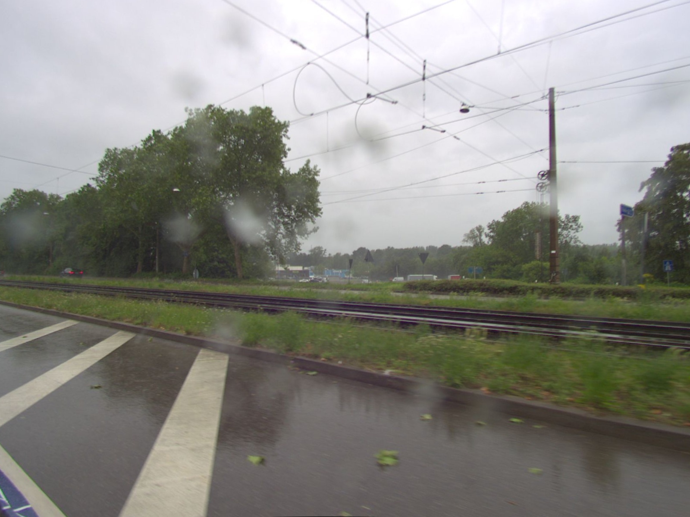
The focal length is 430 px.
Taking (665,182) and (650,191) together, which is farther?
(650,191)

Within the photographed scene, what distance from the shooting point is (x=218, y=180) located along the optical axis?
40.7 meters

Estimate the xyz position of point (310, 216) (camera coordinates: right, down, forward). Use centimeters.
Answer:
(-346, -406, 4287)

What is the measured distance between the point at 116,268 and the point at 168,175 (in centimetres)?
2705

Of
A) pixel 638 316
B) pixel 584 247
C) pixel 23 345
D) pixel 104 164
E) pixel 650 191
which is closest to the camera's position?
pixel 23 345

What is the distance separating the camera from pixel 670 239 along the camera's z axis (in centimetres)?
3304

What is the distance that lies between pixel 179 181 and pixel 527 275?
5790 centimetres

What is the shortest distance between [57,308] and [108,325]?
168 inches

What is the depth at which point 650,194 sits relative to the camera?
36.2 metres

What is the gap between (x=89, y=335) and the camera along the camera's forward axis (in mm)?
12214

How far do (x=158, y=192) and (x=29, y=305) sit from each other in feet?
117

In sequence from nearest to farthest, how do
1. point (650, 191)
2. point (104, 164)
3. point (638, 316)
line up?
1. point (638, 316)
2. point (650, 191)
3. point (104, 164)

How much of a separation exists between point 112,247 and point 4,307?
52823 mm

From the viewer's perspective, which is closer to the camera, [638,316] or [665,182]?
[638,316]

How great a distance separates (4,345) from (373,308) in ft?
32.6

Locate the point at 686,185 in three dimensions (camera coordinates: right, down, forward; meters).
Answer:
(24.46, -5.09, 31.88)

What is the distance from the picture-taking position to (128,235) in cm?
6172

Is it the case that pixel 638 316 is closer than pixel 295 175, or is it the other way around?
pixel 638 316

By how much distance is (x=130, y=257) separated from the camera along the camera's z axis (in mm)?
60427

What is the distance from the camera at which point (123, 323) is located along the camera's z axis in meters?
9.78

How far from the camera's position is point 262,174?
40219mm

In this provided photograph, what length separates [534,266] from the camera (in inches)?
2897

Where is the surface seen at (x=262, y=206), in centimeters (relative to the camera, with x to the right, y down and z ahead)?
(-903, -556, 4662)
